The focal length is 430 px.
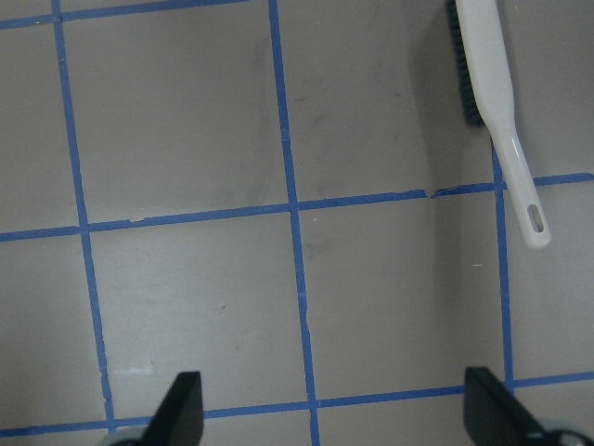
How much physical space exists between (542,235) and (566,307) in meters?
0.161

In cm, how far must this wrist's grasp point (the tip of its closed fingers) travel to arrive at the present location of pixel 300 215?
34.7

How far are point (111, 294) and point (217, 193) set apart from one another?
17.4cm

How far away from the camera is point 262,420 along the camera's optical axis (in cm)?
52.2

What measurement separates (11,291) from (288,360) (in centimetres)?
33.8

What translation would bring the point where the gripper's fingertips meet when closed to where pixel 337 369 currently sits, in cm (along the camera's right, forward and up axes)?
(3.1, 35.7, -12.0)

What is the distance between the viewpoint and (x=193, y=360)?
0.515 metres

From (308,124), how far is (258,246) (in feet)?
0.500

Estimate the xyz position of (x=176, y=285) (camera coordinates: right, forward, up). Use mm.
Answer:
(-149, 507, -77)

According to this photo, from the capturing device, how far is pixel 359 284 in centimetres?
50.8

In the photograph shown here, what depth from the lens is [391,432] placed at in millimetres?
524

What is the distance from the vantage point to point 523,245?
19.90 inches

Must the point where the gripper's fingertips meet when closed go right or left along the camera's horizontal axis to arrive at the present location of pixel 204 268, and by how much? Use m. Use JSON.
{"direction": "left", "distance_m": 0.126}

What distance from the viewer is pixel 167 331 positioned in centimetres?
51.2

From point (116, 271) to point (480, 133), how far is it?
1.486 feet

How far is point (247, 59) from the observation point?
0.484 m

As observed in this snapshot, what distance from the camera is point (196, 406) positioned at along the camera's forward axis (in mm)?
137

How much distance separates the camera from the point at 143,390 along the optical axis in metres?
0.518

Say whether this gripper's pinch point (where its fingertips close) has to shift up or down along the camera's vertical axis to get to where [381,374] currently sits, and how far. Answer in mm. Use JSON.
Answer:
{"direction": "down", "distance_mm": 127}

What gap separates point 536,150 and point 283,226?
0.306m

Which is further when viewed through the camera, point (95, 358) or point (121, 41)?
point (95, 358)

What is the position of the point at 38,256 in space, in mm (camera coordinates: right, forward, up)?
(-310, 501, -43)

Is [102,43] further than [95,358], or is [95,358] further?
[95,358]

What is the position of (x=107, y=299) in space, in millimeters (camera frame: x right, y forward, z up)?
(-231, 507, -94)
